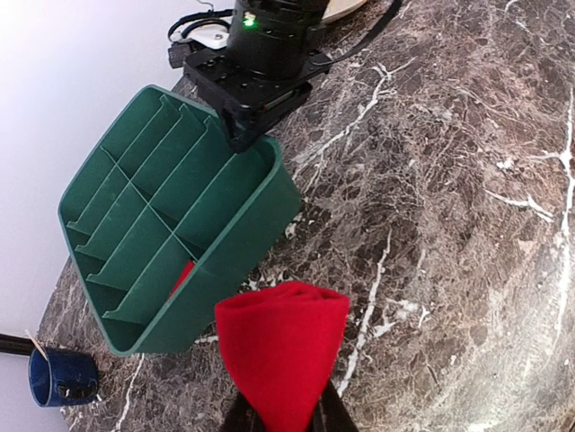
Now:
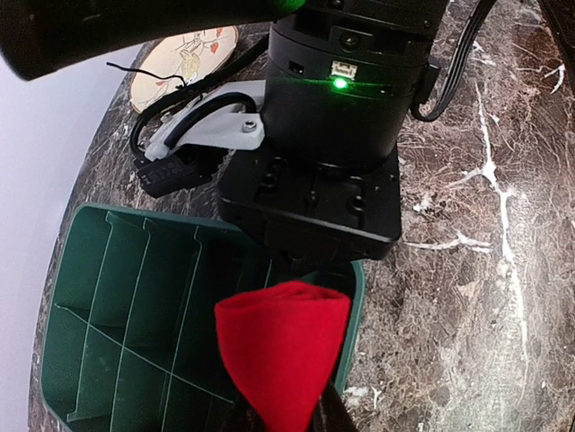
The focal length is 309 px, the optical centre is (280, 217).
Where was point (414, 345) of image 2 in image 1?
[470, 278]
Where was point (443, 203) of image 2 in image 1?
[522, 169]
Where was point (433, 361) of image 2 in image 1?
[481, 298]
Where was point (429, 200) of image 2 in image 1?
[511, 162]
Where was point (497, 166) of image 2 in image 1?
[573, 157]
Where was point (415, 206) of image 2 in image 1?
[498, 163]
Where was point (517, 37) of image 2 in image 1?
out of view
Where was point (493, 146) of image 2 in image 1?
[573, 140]
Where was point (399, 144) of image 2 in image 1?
[496, 112]
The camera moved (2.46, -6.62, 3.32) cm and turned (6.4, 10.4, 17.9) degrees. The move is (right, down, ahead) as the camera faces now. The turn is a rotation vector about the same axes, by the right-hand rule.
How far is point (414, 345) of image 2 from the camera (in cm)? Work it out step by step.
Match in image 1: (470, 278)
Lens distortion: too large to triangulate
Depth: about 20.7 cm
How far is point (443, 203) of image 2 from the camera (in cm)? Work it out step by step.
Match in image 1: (522, 169)
Lens distortion: too large to triangulate
Depth: about 23.2 cm
